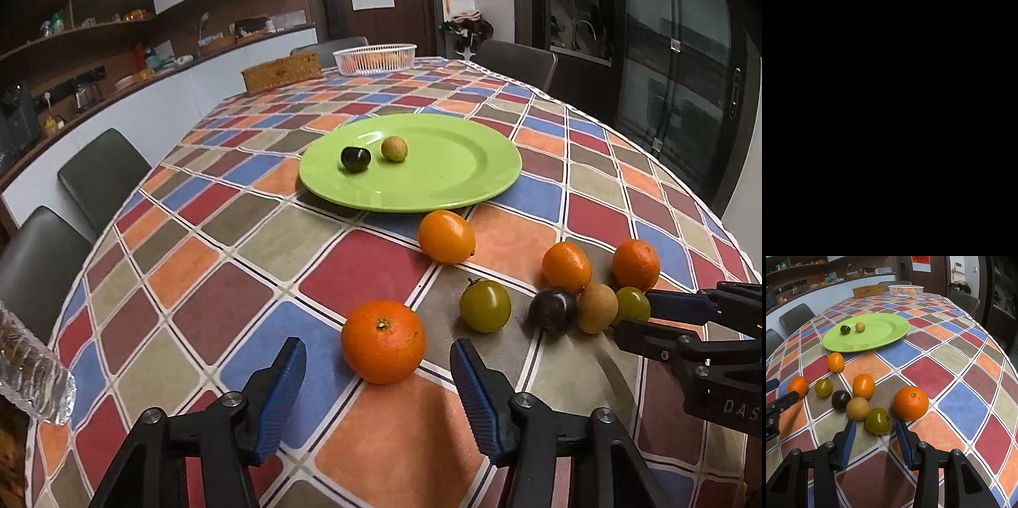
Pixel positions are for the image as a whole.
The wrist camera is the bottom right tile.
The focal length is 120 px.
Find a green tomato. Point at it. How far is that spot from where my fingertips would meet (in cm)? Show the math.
Where the fingertips would meet: pixel (876, 422), depth ≈ 12.9 cm
Green tomato: pixel (877, 423), depth ≈ 11.7 cm
Forward = object depth - fingertip depth = 11.7 - 12.9 = -1.2 cm
Right of the fingertips ≈ 0.0 cm
Down from the fingertips ≈ -0.2 cm
Distance = √(forward² + right² + down²) = √((-1.2)² + 0.0² + (-0.2)²) = 1.2 cm
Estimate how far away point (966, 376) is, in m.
0.160
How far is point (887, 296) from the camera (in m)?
0.631
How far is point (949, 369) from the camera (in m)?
0.174
